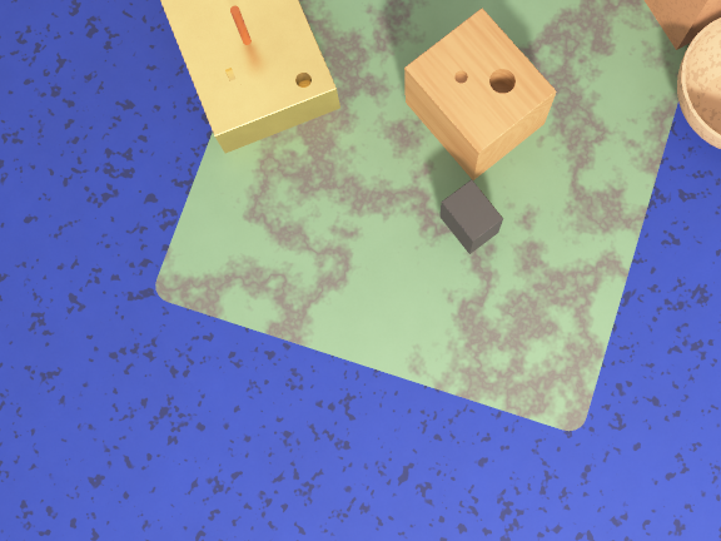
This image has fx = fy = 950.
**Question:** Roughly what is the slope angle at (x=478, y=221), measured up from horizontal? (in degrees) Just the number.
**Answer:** 0

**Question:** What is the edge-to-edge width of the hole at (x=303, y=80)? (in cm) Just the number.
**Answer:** 1.1

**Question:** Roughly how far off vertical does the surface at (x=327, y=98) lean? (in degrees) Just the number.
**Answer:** 1

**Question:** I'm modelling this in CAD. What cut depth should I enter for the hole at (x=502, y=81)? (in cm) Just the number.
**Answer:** 2.2

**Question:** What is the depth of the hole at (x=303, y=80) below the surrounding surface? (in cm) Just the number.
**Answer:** 1.3

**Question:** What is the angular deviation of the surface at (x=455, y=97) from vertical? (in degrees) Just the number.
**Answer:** 90

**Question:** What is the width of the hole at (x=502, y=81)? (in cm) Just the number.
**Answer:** 1.7

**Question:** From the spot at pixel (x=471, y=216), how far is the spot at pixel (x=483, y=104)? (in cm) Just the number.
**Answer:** 7.3

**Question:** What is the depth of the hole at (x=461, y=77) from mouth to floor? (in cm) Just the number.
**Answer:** 0.5

